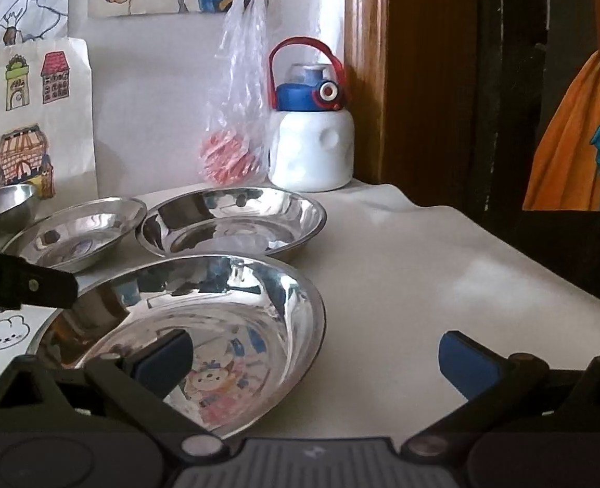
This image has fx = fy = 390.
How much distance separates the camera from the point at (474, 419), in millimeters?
61 millimeters
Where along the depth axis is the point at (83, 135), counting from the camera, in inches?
17.0 inches
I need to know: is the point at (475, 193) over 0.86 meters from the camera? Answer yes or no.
no
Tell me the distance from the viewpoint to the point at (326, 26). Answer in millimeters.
518 millimeters
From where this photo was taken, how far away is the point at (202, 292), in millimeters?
274 millimeters
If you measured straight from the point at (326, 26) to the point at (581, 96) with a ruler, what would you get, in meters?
0.532 meters
